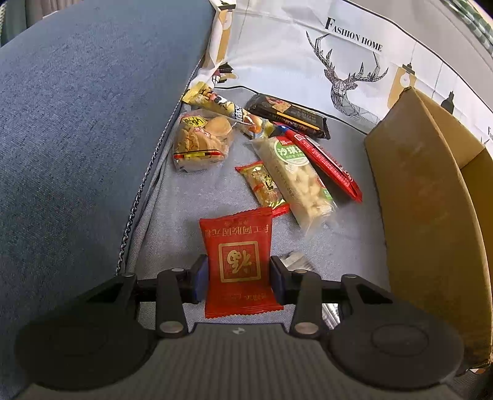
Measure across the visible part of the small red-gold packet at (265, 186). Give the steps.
Actual size ≈ 2.4 cm
Opposite edges: (254, 194), (273, 181)
Size in the image = √((273 − 254)² + (194 − 181)²) = 23 px
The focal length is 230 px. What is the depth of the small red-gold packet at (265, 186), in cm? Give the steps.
Depth = focal length × actual size ÷ size in the image = 230 × 2.4 ÷ 23 = 24.0 cm
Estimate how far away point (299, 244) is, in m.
0.221
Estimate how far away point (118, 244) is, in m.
0.145
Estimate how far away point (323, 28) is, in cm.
33.3
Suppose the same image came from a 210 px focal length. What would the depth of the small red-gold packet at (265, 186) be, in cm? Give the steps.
Depth = focal length × actual size ÷ size in the image = 210 × 2.4 ÷ 23 = 21.9 cm
